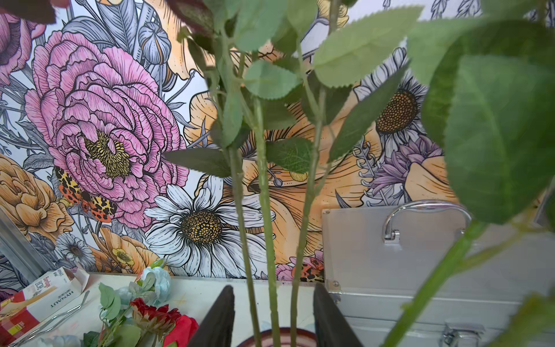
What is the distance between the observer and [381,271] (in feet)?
0.698

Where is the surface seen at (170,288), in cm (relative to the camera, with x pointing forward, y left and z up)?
(44.6, 23.4, -22.9)

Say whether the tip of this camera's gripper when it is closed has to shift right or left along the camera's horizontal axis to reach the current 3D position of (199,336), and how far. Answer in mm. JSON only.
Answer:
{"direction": "left", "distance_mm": 24}

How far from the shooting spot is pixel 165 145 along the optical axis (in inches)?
14.06

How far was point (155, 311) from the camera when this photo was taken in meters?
0.330

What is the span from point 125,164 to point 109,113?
9.3 cm

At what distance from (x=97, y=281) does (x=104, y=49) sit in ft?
1.732

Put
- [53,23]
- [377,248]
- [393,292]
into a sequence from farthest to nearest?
1. [53,23]
2. [377,248]
3. [393,292]

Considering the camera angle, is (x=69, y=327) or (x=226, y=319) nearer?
(x=226, y=319)

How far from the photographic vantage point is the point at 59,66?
0.333 metres

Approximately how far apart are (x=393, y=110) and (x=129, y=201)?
0.529m

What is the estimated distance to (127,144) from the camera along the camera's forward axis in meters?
0.372

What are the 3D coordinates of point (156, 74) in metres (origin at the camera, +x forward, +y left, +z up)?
(0.308, 0.185, 0.158)

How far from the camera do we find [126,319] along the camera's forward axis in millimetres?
374

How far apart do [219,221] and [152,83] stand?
0.259 meters

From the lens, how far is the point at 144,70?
309 mm

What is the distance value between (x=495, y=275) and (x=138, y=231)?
611mm

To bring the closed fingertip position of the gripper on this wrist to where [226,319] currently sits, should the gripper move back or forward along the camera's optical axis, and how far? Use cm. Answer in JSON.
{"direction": "back", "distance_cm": 2.1}

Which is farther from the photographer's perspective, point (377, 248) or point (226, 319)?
point (377, 248)

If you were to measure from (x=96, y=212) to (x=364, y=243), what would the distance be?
58.6 cm

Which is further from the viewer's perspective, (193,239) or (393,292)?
(193,239)

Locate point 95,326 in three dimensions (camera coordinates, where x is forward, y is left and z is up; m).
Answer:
(0.403, 0.369, -0.281)

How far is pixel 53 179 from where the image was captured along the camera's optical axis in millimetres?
450

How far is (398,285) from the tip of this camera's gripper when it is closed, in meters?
0.170

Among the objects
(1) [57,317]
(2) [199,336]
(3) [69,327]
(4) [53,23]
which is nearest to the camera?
(2) [199,336]

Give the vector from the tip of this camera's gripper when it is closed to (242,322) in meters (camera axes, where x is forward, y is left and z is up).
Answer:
(0.263, 0.055, -0.193)

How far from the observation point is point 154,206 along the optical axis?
16.72 inches
